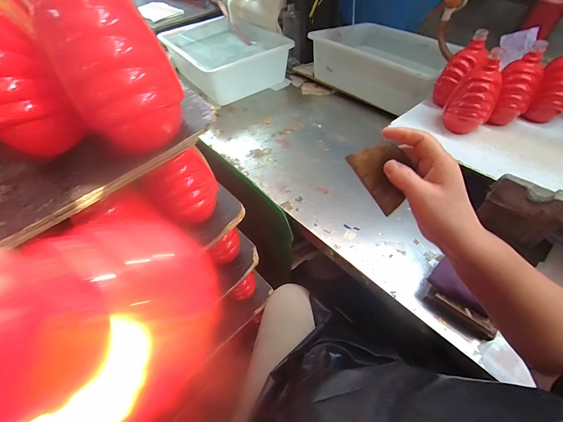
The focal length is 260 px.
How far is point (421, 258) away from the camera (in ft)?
1.84

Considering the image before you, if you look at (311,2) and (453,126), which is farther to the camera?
(311,2)

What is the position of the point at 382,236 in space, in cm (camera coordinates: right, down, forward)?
(23.5, 5.9, 60.7)

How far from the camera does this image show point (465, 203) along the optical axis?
0.881 feet

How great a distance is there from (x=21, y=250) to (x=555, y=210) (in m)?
0.71

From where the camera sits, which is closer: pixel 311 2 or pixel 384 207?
pixel 384 207

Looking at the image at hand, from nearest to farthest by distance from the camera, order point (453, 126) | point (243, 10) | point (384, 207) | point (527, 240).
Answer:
point (384, 207) < point (527, 240) < point (453, 126) < point (243, 10)

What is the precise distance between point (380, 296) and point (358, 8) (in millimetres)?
1275

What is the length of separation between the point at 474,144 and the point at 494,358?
44.1 cm

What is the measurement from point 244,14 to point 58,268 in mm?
1305

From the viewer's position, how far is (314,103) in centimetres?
102.0

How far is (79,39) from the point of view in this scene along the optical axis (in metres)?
0.19

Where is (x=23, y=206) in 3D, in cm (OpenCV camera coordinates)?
(-23.1, -0.4, 23.4)

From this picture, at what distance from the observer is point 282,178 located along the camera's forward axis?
0.76 m

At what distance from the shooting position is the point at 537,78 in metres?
0.57

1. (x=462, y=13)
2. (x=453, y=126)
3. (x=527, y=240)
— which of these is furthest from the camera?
(x=462, y=13)

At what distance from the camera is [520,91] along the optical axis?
24.10 inches

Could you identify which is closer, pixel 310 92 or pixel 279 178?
pixel 279 178

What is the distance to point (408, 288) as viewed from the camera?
21.06 inches

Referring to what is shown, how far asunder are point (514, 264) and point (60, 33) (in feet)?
1.49

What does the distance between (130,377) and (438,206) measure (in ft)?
0.94

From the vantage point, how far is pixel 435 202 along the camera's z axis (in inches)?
10.53

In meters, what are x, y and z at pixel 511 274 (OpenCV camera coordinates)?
(0.246, 0.068, 0.279)
